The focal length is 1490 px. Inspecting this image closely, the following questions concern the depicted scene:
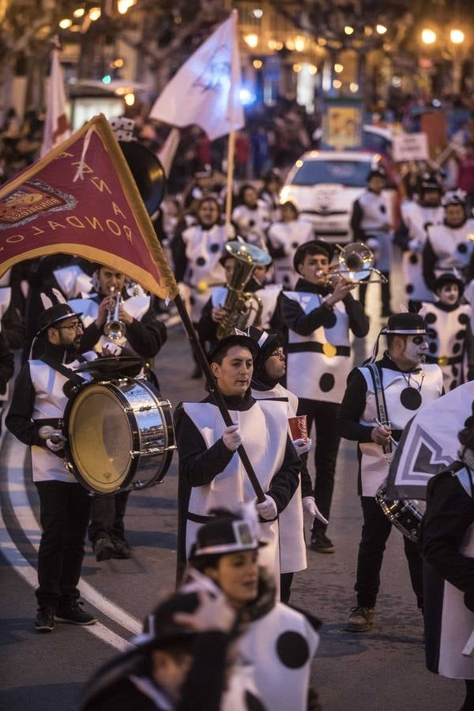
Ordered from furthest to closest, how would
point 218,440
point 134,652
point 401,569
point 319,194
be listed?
point 319,194 > point 401,569 > point 218,440 > point 134,652

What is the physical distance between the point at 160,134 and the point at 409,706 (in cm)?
4083

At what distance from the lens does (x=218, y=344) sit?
702 cm

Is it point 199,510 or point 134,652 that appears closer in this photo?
point 134,652

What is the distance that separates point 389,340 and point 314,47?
238 feet

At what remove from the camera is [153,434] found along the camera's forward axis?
7.84 meters

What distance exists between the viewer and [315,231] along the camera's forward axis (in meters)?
27.5

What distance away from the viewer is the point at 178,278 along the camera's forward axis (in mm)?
16797

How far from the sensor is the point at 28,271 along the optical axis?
16594mm

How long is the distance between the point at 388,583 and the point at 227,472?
107 inches

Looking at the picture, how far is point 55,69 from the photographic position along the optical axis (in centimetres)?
1697

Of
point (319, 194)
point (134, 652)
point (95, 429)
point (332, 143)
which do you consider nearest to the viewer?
point (134, 652)

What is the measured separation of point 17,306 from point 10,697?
4998 millimetres

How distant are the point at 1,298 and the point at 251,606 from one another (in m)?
6.78

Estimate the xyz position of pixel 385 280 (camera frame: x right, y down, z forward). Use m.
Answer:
(1.02, -0.52, 10.23)

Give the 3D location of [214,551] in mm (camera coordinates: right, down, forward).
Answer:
(-68, 593, 4520)

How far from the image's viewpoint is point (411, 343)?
817 cm

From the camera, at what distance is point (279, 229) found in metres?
18.4

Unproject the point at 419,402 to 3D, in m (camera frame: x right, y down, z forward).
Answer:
(0.99, 0.26, 8.09)

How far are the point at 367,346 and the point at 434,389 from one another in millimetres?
9806

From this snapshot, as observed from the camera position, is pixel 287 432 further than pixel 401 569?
No

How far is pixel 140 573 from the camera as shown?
9422 millimetres
